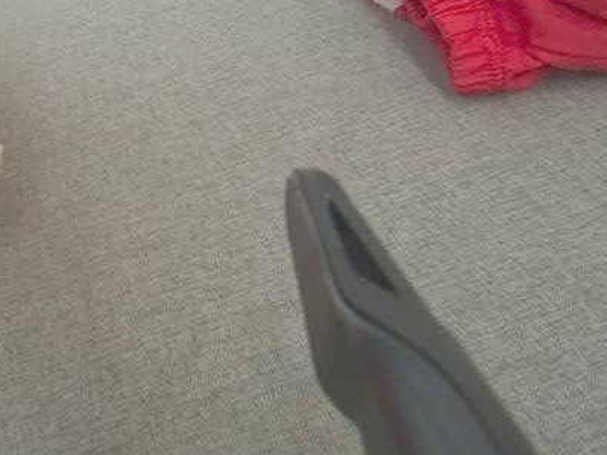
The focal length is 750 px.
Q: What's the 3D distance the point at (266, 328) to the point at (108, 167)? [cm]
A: 9.2
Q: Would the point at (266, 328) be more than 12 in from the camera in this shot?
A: no
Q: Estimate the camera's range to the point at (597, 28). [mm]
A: 259
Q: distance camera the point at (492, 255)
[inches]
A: 8.9
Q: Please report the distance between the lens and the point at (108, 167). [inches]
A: 10.3
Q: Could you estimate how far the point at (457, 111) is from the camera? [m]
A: 0.272
